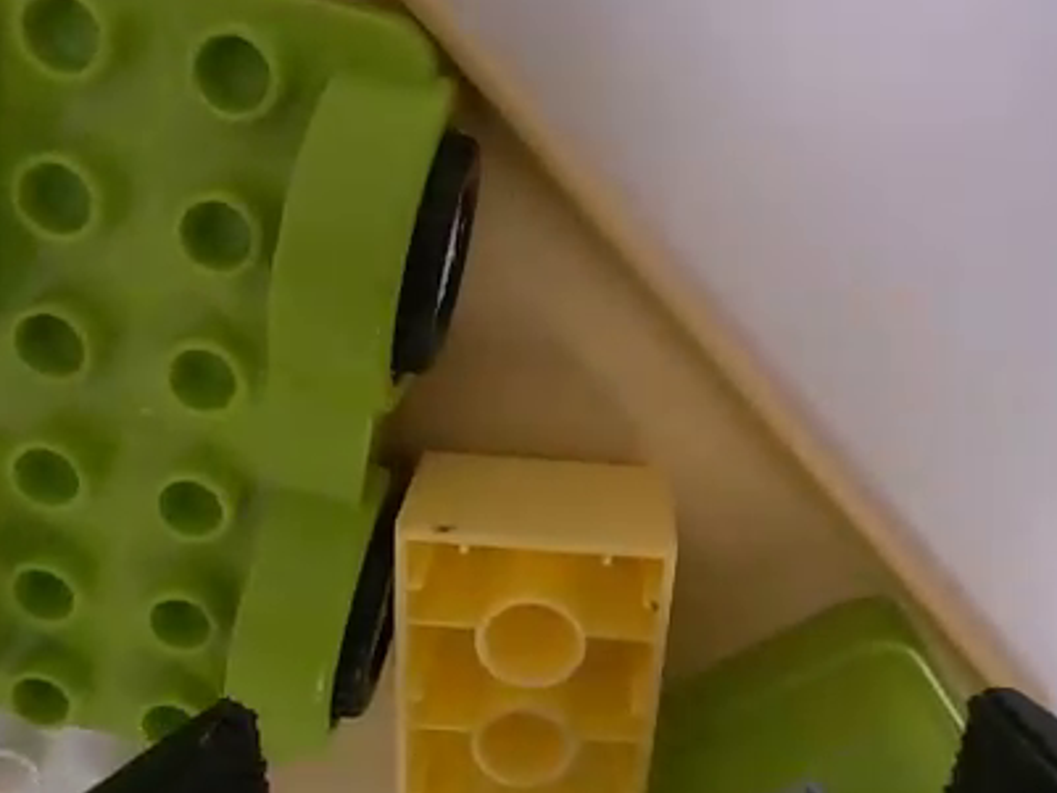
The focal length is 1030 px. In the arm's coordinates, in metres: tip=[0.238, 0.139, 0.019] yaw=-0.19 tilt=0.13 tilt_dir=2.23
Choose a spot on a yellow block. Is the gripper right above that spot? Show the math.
Yellow block: at (531, 646)
Where the gripper would land: (634, 589)
Error right in the picture ≈ -0.013 m
Error up in the picture ≈ -0.009 m
Picture right, in the arm's axes = (cos(yaw), sin(yaw)) = (cos(-0.19), sin(-0.19)) = (0.982, -0.189)
Picture up, in the arm's axes = (-sin(yaw), cos(yaw)) = (0.189, 0.982)
Move = error right × picture right + error up × picture up = -0.013 × (0.982, -0.189) + (-0.009) × (0.189, 0.982) = (-0.014, -0.006) m
Target = tip + move = (0.238, 0.139) + (-0.014, -0.006) = (0.224, 0.133) m
Distance to move = √((-0.014)² + (-0.006)²) = 0.015 m
Lined up (within 0.02 m)? 0.015 < 0.02, so yes
